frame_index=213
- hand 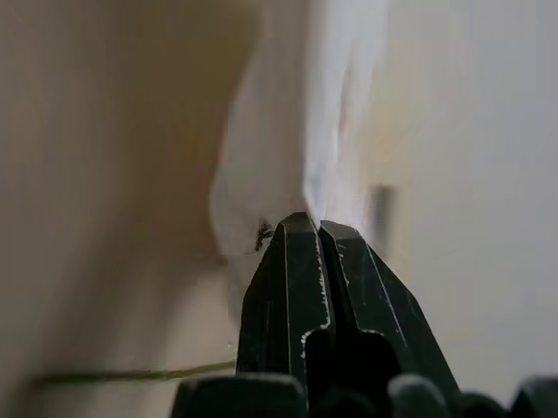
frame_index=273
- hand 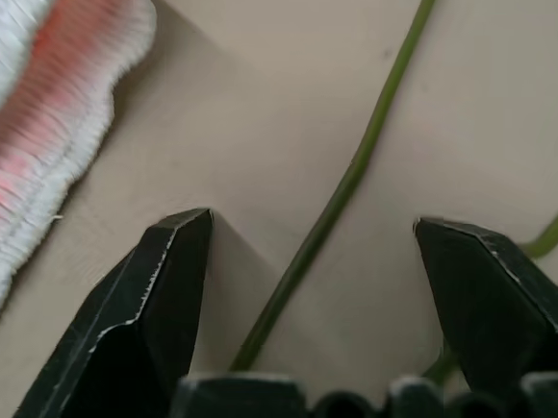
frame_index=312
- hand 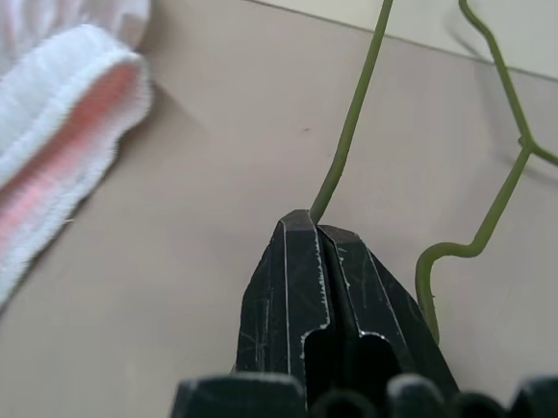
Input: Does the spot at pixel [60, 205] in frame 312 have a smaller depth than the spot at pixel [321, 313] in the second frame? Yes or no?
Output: no
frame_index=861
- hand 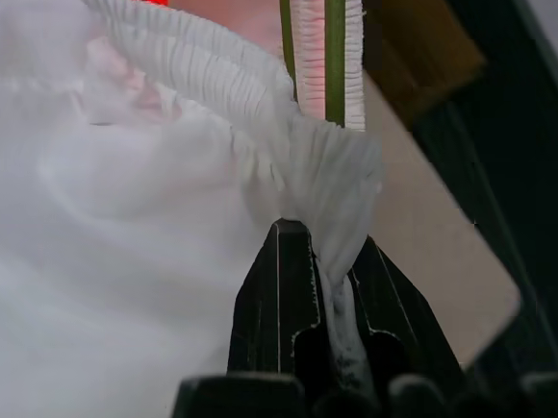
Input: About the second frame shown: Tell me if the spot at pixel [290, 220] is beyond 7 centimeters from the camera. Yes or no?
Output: yes
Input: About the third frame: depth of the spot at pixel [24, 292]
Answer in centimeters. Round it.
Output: 14 centimeters
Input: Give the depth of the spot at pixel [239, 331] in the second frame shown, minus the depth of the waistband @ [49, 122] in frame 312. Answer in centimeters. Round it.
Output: -5 centimeters
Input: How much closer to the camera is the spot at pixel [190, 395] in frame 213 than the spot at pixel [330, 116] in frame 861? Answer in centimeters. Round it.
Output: 3 centimeters
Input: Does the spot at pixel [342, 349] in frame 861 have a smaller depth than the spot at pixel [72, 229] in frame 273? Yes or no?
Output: yes
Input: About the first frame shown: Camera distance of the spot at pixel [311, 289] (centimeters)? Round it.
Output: 6 centimeters
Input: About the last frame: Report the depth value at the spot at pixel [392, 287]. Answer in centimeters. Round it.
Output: 7 centimeters
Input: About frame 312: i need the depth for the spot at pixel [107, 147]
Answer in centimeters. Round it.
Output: 16 centimeters
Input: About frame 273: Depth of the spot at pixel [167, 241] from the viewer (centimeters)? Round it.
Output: 7 centimeters
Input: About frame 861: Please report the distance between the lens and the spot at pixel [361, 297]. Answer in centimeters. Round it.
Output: 6 centimeters
